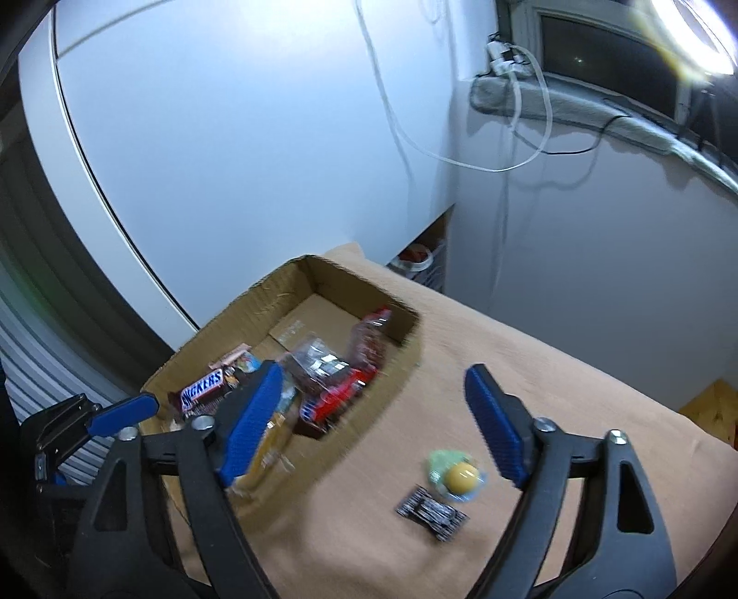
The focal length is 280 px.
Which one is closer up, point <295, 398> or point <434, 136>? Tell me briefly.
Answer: Closer: point <295, 398>
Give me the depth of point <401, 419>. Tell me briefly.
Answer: The depth is 22.6 centimetres.
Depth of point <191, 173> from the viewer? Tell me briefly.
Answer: I'd say 21.7 centimetres.
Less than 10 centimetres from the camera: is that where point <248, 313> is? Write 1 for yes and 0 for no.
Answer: 0
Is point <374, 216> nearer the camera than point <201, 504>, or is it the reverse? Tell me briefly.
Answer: Point <201, 504>, by the look of it.
